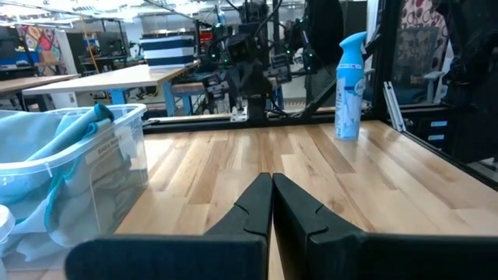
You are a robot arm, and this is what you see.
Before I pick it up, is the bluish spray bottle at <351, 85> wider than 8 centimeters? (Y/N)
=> N
